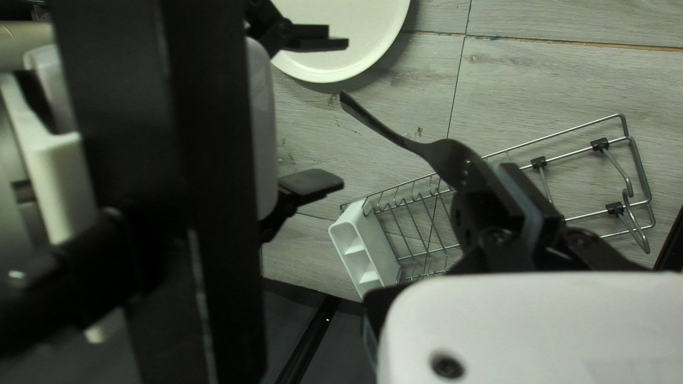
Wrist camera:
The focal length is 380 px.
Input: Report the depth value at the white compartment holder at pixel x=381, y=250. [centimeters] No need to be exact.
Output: About 60 cm from the camera.
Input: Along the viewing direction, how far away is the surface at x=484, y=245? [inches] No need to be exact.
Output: It's about 4 in away.
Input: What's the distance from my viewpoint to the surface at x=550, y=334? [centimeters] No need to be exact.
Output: The surface at x=550, y=334 sits about 7 cm away.
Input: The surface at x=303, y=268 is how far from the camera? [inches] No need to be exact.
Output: Its depth is about 29 in.
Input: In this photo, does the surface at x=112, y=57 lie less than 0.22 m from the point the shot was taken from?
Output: yes
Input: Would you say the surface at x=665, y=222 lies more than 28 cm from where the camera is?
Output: yes
